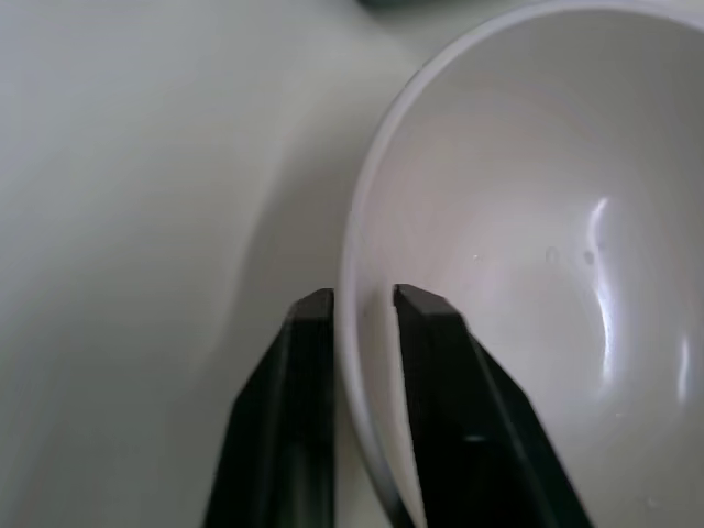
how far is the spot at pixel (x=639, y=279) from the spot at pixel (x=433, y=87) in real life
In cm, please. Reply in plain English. Between the spot at pixel (x=433, y=87) and the spot at pixel (x=639, y=279), the distance is 9.1 centimeters.
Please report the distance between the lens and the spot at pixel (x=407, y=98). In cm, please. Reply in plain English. The spot at pixel (x=407, y=98) lies at roughly 7.6 centimeters from the camera.
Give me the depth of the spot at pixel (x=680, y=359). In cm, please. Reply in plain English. In this image, the depth of the spot at pixel (x=680, y=359) is roughly 12.1 centimeters.
